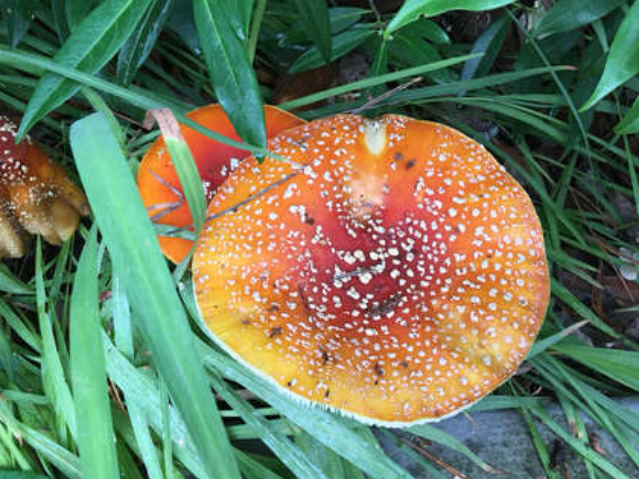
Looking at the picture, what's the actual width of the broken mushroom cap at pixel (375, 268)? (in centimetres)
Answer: about 17.0 centimetres
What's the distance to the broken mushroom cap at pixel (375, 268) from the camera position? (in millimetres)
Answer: about 450 millimetres
